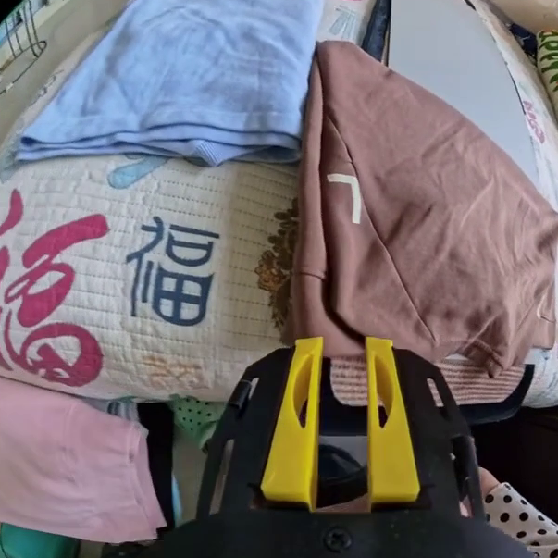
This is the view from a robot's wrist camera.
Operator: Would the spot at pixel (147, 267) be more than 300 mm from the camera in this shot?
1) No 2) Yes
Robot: 1) No
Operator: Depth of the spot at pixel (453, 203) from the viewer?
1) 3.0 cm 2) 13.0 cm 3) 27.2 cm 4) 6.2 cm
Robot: 3) 27.2 cm
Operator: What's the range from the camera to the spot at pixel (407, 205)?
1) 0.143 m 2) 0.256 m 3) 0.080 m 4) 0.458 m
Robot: 2) 0.256 m
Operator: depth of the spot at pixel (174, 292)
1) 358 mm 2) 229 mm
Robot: 2) 229 mm
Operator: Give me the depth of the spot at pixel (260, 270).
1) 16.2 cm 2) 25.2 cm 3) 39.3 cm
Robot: 2) 25.2 cm
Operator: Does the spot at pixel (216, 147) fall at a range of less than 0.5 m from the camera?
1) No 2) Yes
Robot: 2) Yes
